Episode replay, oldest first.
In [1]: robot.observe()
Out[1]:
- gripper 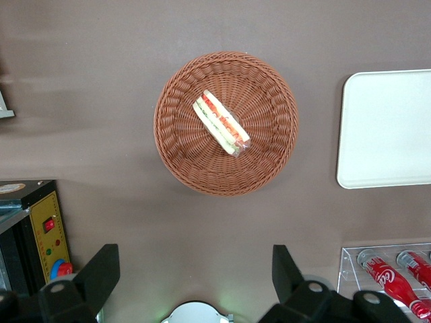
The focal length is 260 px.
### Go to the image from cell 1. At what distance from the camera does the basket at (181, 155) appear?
~57.9 cm.

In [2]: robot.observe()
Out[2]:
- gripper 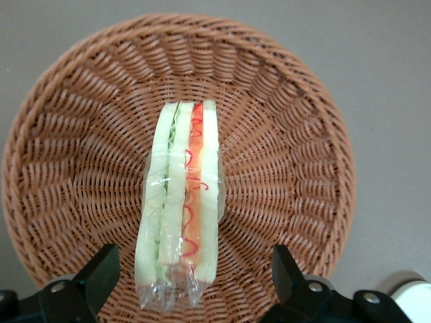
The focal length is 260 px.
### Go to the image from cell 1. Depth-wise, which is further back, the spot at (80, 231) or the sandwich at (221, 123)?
The spot at (80, 231).

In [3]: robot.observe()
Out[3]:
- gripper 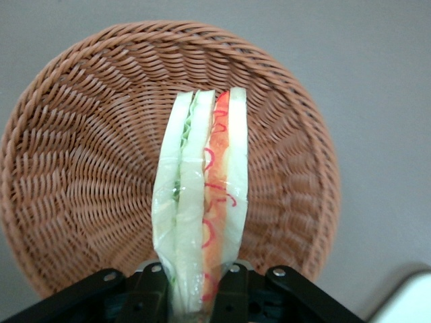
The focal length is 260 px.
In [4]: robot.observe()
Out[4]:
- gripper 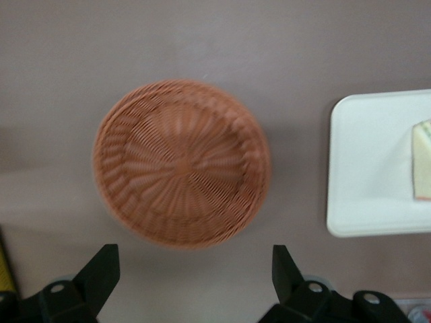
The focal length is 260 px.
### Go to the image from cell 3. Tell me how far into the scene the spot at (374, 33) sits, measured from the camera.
~25.7 cm.

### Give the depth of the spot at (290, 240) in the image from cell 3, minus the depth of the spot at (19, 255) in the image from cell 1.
-25.0 cm.

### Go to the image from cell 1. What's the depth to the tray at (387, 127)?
~59.5 cm.

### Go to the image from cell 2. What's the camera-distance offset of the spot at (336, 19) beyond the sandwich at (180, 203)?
~9.4 cm.

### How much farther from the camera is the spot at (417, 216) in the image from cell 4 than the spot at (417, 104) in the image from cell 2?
22.0 cm.

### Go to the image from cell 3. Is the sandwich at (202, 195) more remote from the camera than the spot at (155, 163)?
No.

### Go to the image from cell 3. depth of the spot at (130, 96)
~25.2 cm.

